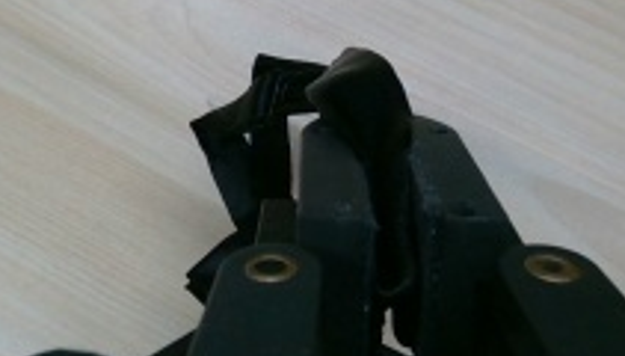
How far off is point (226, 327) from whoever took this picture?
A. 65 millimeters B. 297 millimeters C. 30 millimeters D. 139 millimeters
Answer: A. 65 millimeters
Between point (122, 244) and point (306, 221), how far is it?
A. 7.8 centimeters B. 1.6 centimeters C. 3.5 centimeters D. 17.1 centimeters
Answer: D. 17.1 centimeters
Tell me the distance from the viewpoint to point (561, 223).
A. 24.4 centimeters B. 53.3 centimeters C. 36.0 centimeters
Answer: A. 24.4 centimeters
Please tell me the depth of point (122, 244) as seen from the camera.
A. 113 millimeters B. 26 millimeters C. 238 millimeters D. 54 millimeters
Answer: C. 238 millimeters
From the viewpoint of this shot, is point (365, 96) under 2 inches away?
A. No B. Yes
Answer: A. No
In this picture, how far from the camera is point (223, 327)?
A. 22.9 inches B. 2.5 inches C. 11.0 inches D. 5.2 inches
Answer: B. 2.5 inches
